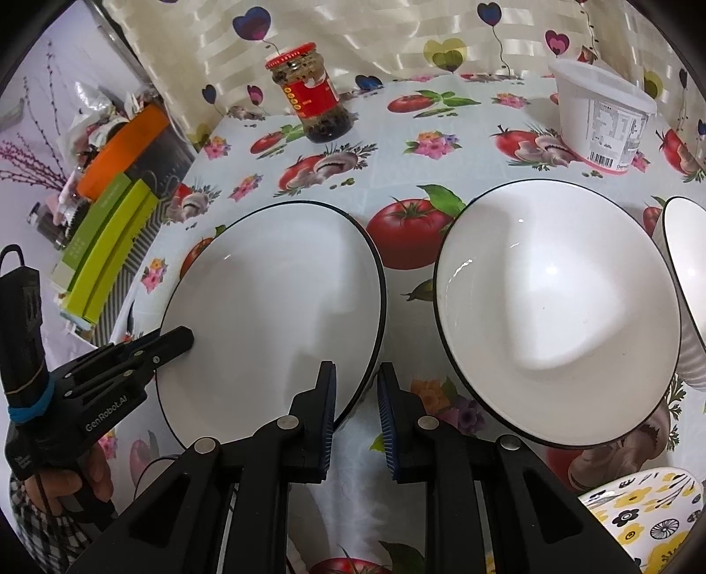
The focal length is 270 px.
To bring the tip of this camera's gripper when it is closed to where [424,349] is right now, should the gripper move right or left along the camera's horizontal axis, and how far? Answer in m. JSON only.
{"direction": "right", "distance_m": 0.040}

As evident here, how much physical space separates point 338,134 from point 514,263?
0.284 meters

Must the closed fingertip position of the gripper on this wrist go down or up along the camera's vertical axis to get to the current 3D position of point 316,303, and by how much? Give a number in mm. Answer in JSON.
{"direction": "up", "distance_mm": 34}

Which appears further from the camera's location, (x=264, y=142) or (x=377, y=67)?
(x=264, y=142)

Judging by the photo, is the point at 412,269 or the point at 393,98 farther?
the point at 393,98

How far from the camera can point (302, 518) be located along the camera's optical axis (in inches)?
4.82

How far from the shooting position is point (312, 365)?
150mm

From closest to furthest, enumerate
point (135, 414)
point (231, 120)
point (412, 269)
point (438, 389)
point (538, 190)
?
point (538, 190) → point (438, 389) → point (412, 269) → point (135, 414) → point (231, 120)

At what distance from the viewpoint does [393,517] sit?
109 mm

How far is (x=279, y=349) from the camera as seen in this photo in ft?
0.536

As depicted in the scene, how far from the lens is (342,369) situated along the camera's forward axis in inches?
5.37

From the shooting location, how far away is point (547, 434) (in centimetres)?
6.1

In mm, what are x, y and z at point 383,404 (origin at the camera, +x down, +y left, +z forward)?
(38, -11, 95)

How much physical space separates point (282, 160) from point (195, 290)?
0.231 m

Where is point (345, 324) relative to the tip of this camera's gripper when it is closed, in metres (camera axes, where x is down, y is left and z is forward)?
(-0.023, 0.005, 0.019)

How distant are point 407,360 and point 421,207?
0.391ft

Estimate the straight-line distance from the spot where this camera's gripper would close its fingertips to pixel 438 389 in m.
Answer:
0.047

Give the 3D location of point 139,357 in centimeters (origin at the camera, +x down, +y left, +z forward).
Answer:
(3.7, 13.6, 13.2)

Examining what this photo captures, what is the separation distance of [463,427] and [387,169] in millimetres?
223

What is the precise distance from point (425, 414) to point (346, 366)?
6.1 centimetres

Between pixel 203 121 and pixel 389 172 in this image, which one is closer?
pixel 389 172

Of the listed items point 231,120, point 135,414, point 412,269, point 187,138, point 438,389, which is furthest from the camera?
point 231,120

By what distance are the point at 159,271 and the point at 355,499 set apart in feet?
1.225

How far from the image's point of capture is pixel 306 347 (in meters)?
0.157

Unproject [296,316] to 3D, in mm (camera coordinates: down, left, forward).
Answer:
(10, 35, 168)

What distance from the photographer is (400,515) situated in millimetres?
108

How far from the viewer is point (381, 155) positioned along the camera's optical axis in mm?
252
